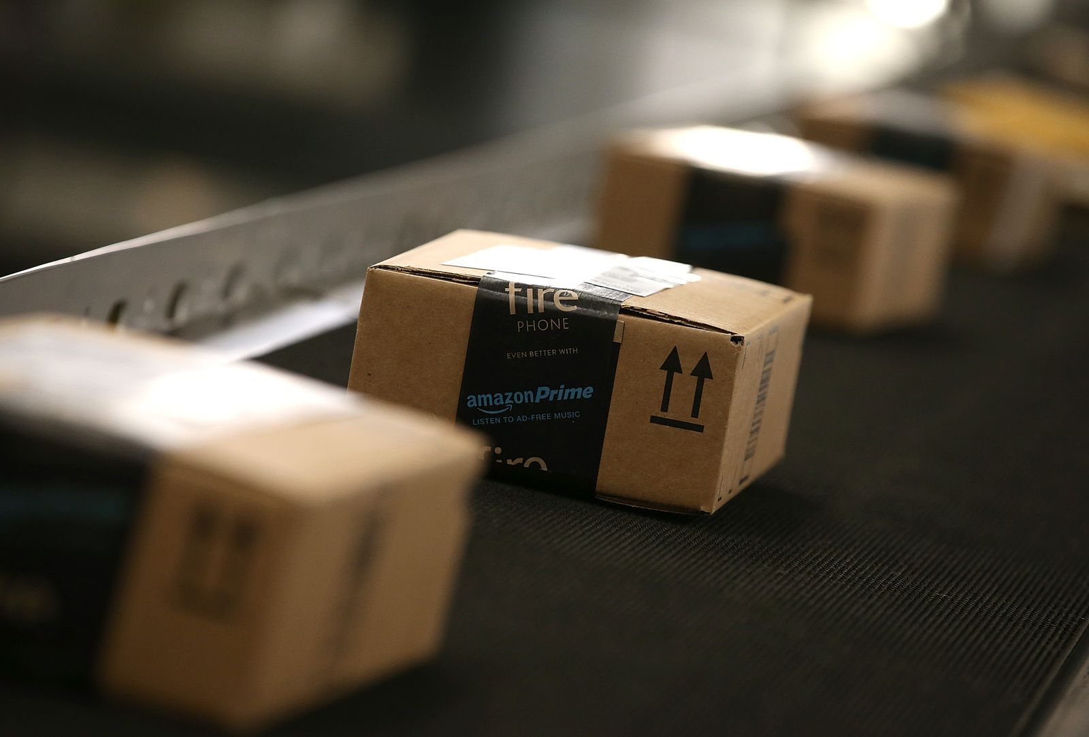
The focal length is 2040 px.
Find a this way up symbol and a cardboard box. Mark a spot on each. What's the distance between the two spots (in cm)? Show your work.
This way up symbol: at (697, 394), depth ≈ 98.1 cm
Cardboard box: at (587, 364), depth ≈ 99.0 cm
Difference across the image ≈ 5.5 cm
Depth difference = 99.0 - 98.1 = 0.9 cm
Distance = sqrt(difference across the image^2 + depth difference^2) = sqrt(5.5^2 + 0.9^2) = 5.6 cm
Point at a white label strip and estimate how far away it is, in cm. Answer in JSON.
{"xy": [580, 267], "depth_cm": 104.6}
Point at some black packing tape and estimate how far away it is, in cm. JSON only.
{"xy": [540, 379], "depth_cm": 99.5}
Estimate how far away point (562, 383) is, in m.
0.995
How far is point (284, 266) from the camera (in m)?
1.336
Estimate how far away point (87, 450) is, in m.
0.774
